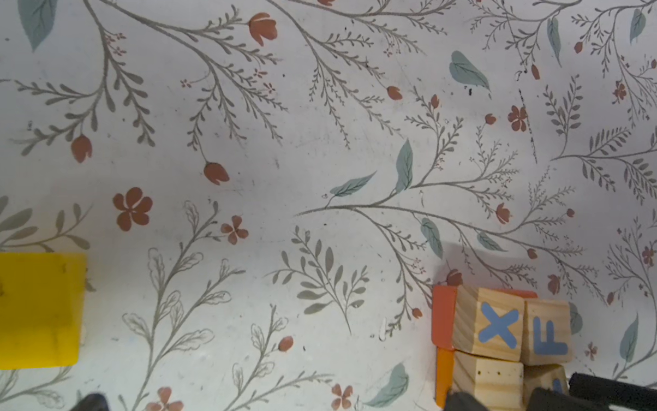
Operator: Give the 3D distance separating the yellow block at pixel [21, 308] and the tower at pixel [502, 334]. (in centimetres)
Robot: 20 centimetres
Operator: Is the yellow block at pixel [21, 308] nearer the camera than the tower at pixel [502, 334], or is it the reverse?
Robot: the yellow block
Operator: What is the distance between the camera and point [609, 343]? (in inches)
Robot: 11 inches
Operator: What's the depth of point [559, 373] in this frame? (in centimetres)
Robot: 21 centimetres
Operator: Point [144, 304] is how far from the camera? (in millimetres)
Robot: 149 millimetres
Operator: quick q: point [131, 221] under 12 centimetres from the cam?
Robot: no
